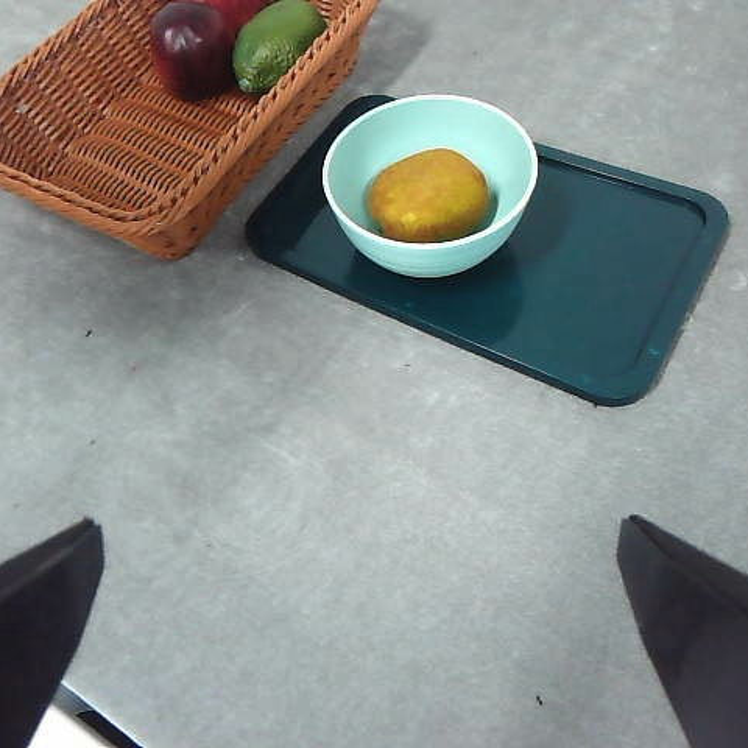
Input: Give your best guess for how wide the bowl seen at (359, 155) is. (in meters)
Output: 0.116 m.
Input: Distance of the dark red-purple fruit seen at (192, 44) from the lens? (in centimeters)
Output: 47.6 cm.
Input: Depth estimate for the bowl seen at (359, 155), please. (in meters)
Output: 0.430 m.
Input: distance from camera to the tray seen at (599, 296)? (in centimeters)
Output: 40.3 cm.
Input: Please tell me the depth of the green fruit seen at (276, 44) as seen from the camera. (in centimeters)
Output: 47.2 cm.
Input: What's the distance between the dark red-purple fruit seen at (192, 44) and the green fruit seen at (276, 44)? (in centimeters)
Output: 5.7 cm.
